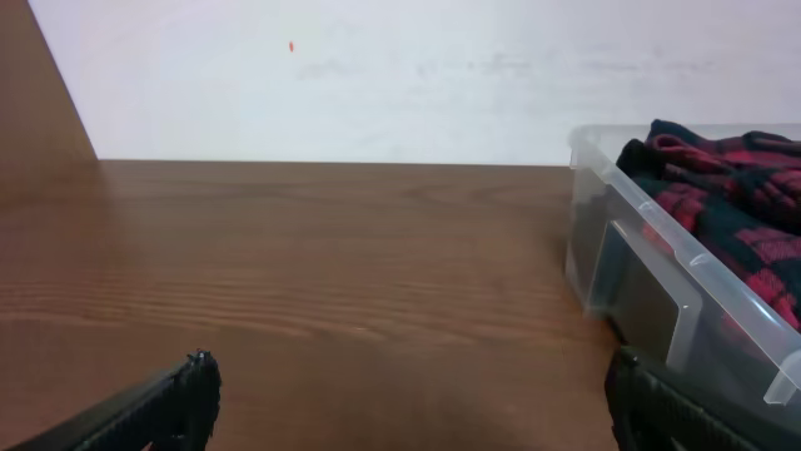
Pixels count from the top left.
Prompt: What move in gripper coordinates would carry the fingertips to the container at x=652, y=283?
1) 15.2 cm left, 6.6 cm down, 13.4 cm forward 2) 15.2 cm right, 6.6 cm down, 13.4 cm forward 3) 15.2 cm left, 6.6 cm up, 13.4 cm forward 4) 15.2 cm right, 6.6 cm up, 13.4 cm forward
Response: 2) 15.2 cm right, 6.6 cm down, 13.4 cm forward

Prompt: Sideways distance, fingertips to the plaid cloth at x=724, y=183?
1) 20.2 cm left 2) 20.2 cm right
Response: 2) 20.2 cm right

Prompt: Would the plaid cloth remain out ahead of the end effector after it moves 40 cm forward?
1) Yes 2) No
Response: 2) No

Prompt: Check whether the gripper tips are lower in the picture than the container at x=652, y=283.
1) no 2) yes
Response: 2) yes

